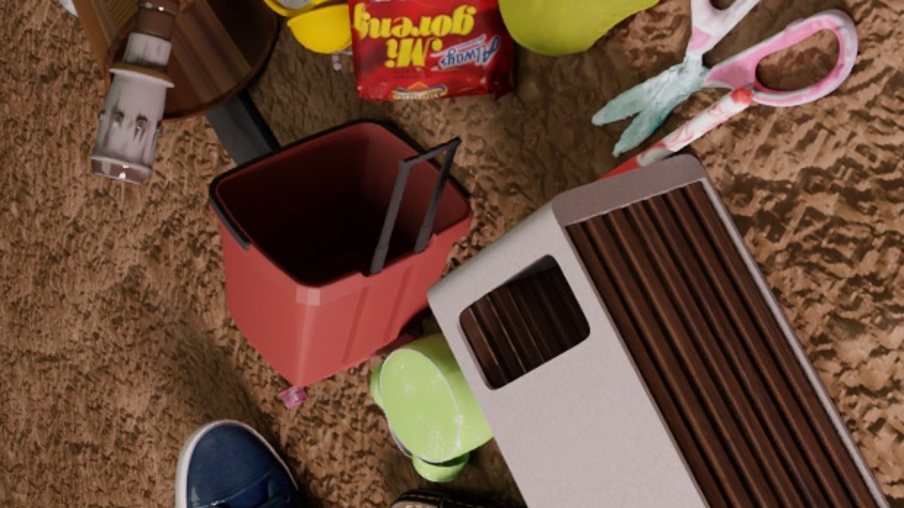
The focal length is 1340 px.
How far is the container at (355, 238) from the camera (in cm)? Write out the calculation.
Endpoints: (337, 126), (337, 375)
Real span ≈ 15.6 cm
Apparent span = 375 − 126 = 249 px
Depth = focal length × real span / apparent span = 1340 × 15.6 / 249 = 84.0 cm
